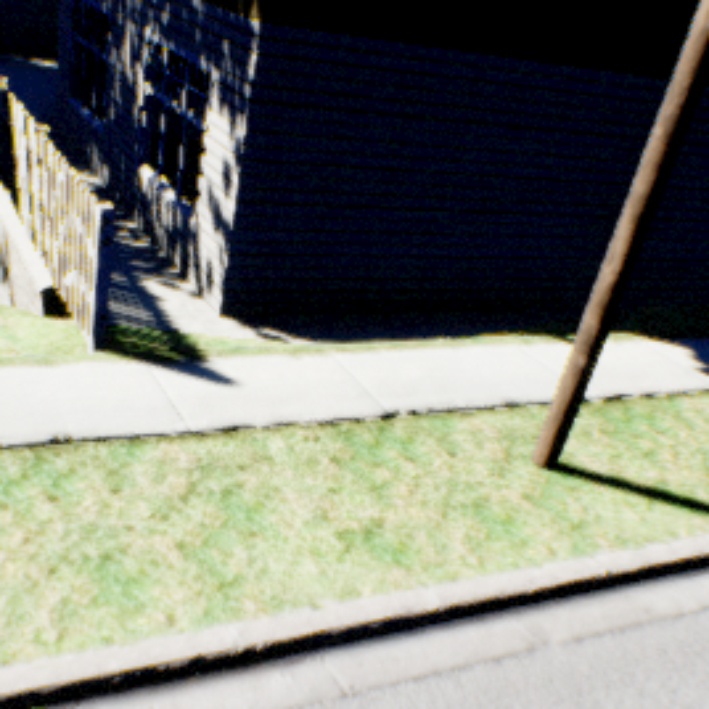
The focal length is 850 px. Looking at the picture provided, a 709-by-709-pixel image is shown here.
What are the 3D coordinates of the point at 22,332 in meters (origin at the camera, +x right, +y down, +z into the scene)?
(-2.98, -0.19, 7.32)

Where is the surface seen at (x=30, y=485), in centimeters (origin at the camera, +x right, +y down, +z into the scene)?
(-206, 83, 512)

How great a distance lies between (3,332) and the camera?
725 cm

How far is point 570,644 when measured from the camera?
5.09 meters

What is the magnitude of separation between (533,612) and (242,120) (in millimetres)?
6929

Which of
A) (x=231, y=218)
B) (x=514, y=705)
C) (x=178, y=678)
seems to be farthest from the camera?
(x=231, y=218)

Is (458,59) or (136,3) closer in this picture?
(458,59)

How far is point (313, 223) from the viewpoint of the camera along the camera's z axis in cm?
1104

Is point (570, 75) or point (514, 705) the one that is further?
point (570, 75)

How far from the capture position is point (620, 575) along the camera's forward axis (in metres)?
5.74

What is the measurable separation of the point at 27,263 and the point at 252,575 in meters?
5.35

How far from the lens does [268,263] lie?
11.0 m

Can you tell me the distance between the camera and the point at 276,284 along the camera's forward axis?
36.7 feet

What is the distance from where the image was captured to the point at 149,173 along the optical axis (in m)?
13.3

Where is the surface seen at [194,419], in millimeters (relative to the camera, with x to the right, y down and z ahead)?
(-1234, 501, 6315)

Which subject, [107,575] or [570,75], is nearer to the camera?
[107,575]

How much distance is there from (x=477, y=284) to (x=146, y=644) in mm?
9535

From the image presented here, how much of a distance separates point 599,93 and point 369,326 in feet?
14.7

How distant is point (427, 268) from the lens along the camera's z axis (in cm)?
1230

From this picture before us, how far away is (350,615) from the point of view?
4.70 meters

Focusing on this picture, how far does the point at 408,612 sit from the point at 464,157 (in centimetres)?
809

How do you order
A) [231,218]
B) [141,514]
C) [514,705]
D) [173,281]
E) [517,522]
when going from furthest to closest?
[173,281] > [231,218] > [517,522] > [141,514] > [514,705]

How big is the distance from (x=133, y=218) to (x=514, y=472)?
9391 millimetres
